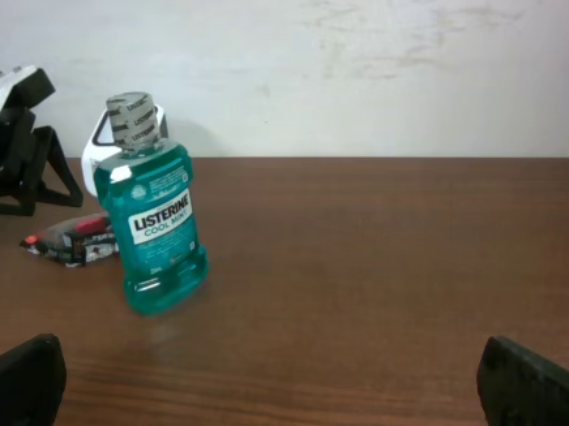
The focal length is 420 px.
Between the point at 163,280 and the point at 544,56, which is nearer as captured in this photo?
the point at 163,280

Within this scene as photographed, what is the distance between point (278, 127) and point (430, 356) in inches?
15.83

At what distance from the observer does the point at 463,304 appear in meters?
0.35

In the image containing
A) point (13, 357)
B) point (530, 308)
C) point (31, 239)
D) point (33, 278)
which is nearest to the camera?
point (13, 357)

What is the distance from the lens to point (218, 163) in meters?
0.63

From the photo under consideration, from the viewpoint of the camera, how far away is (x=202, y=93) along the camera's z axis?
602 millimetres

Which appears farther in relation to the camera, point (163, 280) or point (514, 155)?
point (514, 155)

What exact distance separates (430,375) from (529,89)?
1.472 feet

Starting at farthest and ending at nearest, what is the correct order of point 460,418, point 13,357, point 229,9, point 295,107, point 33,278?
point 295,107, point 229,9, point 33,278, point 460,418, point 13,357

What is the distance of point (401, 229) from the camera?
1.488 ft

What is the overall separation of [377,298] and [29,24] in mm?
589

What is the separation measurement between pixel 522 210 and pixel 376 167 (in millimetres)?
188

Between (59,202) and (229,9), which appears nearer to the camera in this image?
(59,202)

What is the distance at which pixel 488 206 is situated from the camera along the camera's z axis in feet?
1.60

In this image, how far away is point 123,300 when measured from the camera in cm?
36.9

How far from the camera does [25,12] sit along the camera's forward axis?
0.56 m

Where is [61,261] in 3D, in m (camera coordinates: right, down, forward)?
(-0.223, 0.048, 0.414)

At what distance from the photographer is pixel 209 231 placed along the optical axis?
1.520 ft

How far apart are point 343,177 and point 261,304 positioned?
10.26 inches

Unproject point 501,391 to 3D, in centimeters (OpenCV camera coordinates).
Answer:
(4.4, 3.6, 8.9)

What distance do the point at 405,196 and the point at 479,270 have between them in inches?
5.88

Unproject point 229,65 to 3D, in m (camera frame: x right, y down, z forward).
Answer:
(-0.077, -0.205, 0.580)

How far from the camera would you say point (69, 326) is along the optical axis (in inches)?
13.47
